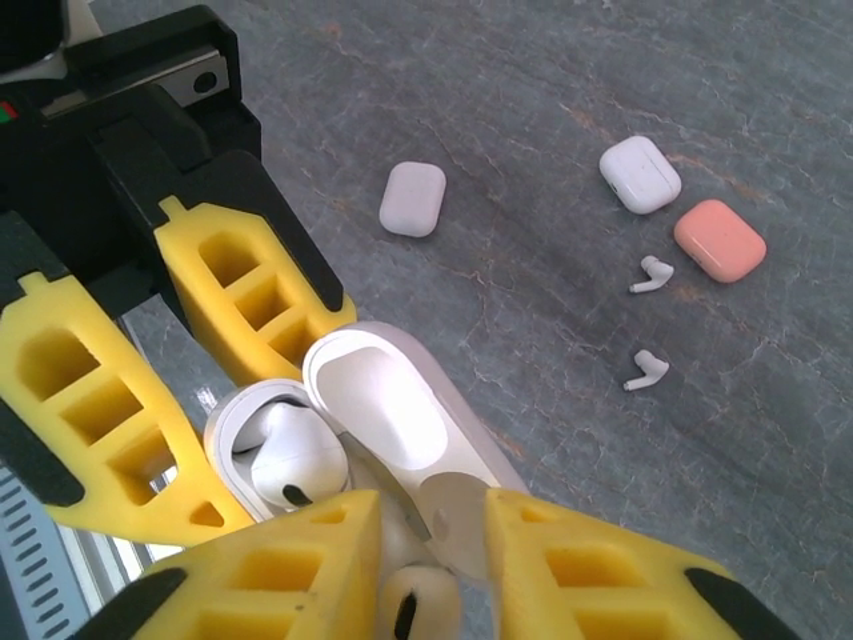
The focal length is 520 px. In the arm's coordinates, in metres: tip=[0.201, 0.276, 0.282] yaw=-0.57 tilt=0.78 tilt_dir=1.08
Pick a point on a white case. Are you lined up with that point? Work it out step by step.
White case: pixel (640, 174)
Going straight down, the gripper lands at: (434, 511)
Offset right in the picture ≈ 0.136 m
Offset up in the picture ≈ 0.225 m
Picture right, in the arm's axes = (cos(yaw), sin(yaw)) = (cos(-0.57), sin(-0.57)) = (0.842, -0.540)
Picture up, in the arm's axes = (-sin(yaw), cos(yaw)) = (0.540, 0.842)
Move = offset right × picture right + offset up × picture up = 0.136 × (0.842, -0.540) + 0.225 × (0.540, 0.842) = (0.236, 0.116) m
Goal = tip + move = (0.201, 0.276) + (0.236, 0.116) = (0.437, 0.392) m
Distance to move = √(0.236² + 0.116²) = 0.263 m
Lined up (within 0.02 m)? 0.263 ≥ 0.02, so no
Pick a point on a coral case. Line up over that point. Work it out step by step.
Coral case: pixel (720, 240)
Going straight down, the gripper lands at: (434, 511)
Offset right in the picture ≈ 0.186 m
Offset up in the picture ≈ 0.169 m
Picture right, in the arm's axes = (cos(yaw), sin(yaw)) = (cos(-0.57), sin(-0.57)) = (0.842, -0.540)
Picture up, in the arm's axes = (-sin(yaw), cos(yaw)) = (0.540, 0.842)
Move = offset right × picture right + offset up × picture up = 0.186 × (0.842, -0.540) + 0.169 × (0.540, 0.842) = (0.248, 0.042) m
Goal = tip + move = (0.201, 0.276) + (0.248, 0.042) = (0.449, 0.318) m
Distance to move = √(0.248² + 0.042²) = 0.252 m
Already lined up (within 0.02 m)? 0.252 ≥ 0.02, so no
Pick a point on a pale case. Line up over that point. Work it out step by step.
Pale case: pixel (413, 198)
Going straight down, the gripper lands at: (434, 511)
Offset right in the picture ≈ -0.033 m
Offset up in the picture ≈ 0.212 m
Picture right, in the arm's axes = (cos(yaw), sin(yaw)) = (cos(-0.57), sin(-0.57)) = (0.842, -0.540)
Picture up, in the arm's axes = (-sin(yaw), cos(yaw)) = (0.540, 0.842)
Move = offset right × picture right + offset up × picture up = -0.033 × (0.842, -0.540) + 0.212 × (0.540, 0.842) = (0.087, 0.196) m
Goal = tip + move = (0.201, 0.276) + (0.087, 0.196) = (0.288, 0.472) m
Distance to move = √(0.087² + 0.196²) = 0.214 m
Already lined up (within 0.02 m)? 0.214 ≥ 0.02, so no
